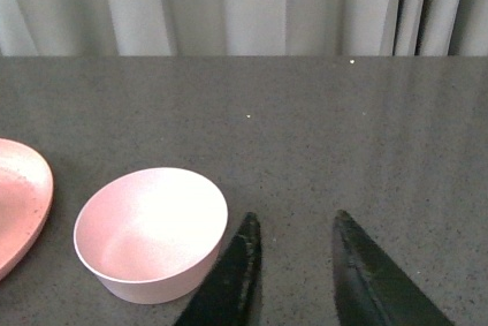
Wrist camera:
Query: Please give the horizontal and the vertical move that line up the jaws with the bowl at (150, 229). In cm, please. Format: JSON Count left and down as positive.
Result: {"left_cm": 10.5, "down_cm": 21.6}
